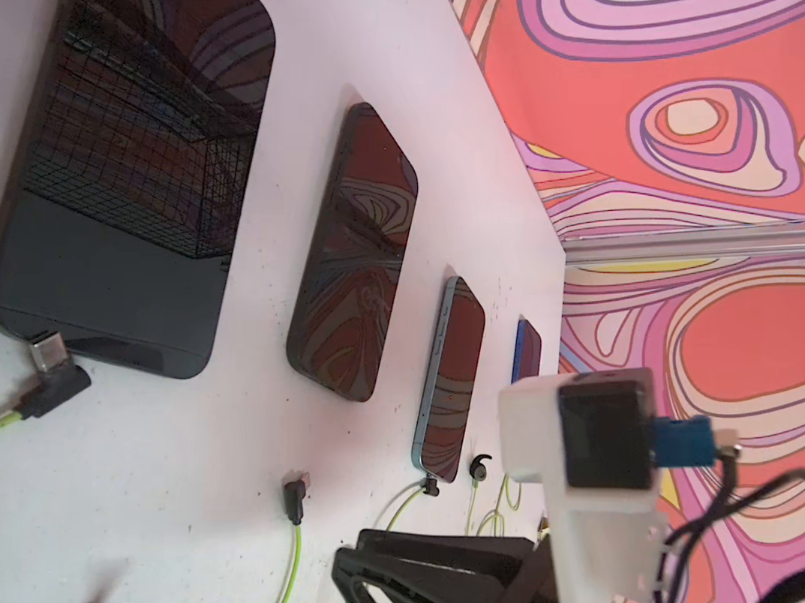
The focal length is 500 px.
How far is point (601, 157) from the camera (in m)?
0.623
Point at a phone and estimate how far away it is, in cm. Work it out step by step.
Pixel: (365, 214)
Opposite edges: (326, 386), (384, 124)
Size in pixels = √((384 − 326)² + (386 − 124)²) = 268 px
True size ≈ 15.1 cm
Distance from the camera = focal length × true size / size in pixels = 500 × 15.1 / 268 = 28.2 cm
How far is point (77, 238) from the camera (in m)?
0.149
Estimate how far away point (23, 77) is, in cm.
14.1
